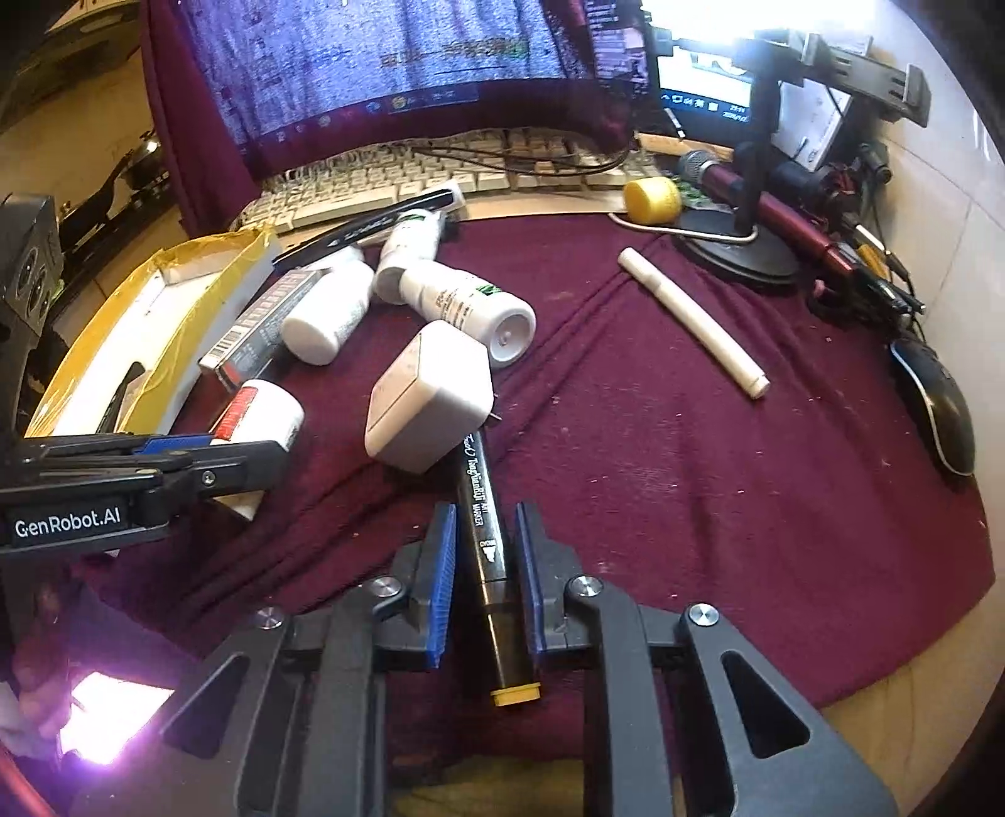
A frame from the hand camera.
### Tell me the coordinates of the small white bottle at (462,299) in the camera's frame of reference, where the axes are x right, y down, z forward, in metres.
(-0.009, -0.052, 0.171)

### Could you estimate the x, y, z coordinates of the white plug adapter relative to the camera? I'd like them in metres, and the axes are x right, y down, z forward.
(-0.016, -0.005, 0.119)

